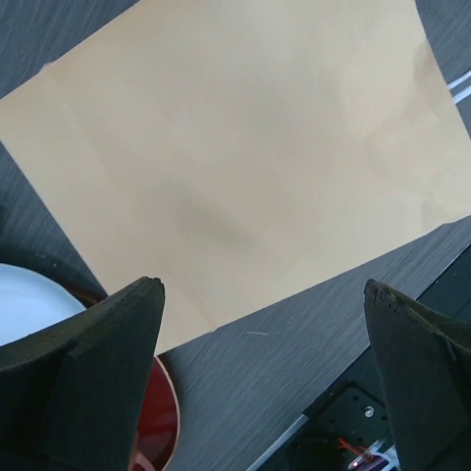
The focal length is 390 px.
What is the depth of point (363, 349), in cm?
40.5
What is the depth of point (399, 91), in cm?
22.9
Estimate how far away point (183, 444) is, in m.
0.46
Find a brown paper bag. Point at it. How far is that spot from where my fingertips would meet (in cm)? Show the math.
Where the fingertips would meet: at (263, 284), depth ~ 14.9 cm
Brown paper bag: at (236, 151), depth ~ 24.5 cm
Forward = object depth - fingertip depth = 24.5 - 14.9 = 9.6 cm
Right of the fingertips ~ -1.9 cm
Down from the fingertips ~ -7.3 cm
Straight-line distance = sqrt(forward**2 + right**2 + down**2) = sqrt(9.6**2 + (-1.9)**2 + (-7.3)**2) = 12.2 cm
